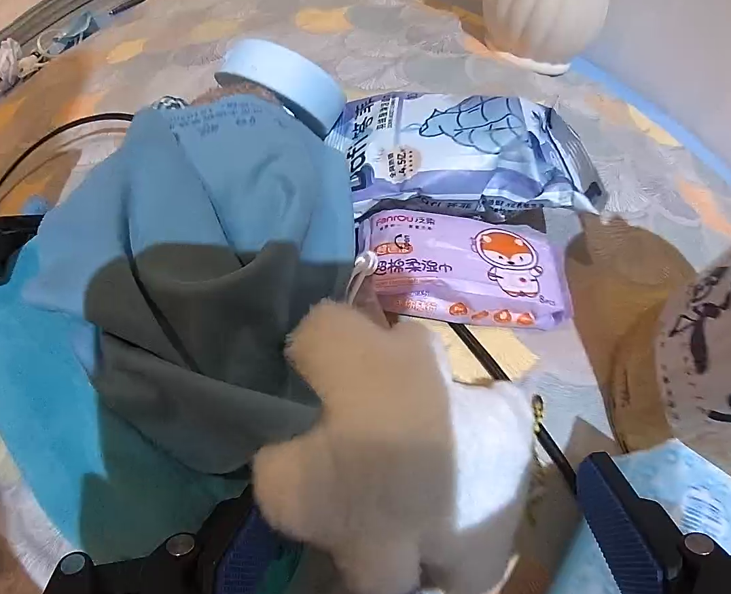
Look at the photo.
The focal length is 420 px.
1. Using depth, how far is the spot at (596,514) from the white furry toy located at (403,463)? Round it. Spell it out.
Five centimetres.
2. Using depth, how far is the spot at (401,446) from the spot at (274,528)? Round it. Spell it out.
Four centimetres.
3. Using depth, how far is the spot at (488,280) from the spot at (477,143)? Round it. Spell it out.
Six centimetres.
